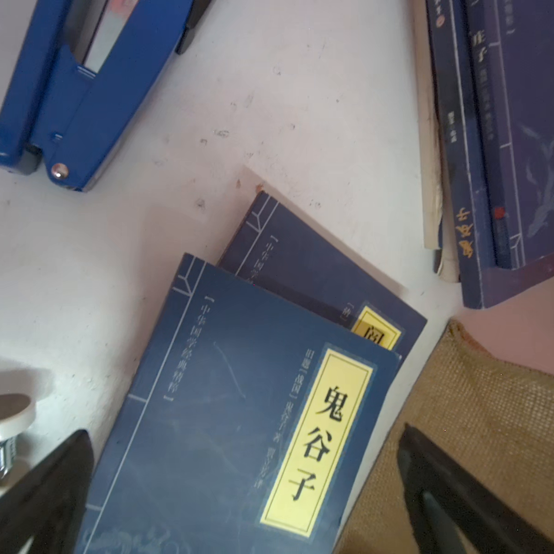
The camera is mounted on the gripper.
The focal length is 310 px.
### How far is the navy softcover book @ (229,464) from the tool's pointing line, up or down, in the wrist camera image? Answer in a sentence.
Seen from the wrist camera, the navy softcover book @ (229,464) sits off the gripper axis vertically, at 6.5 centimetres down.

### Is the blue stapler @ (97,47) rightward of where the gripper currently is? Reply YES or NO.
NO.

### How far must I push the gripper forward so the fingertips line up with the navy softcover book @ (229,464)? Answer in a sentence.
Looking down the gripper's axis, the fingertips are behind the navy softcover book @ (229,464) by 3.7 centimetres.

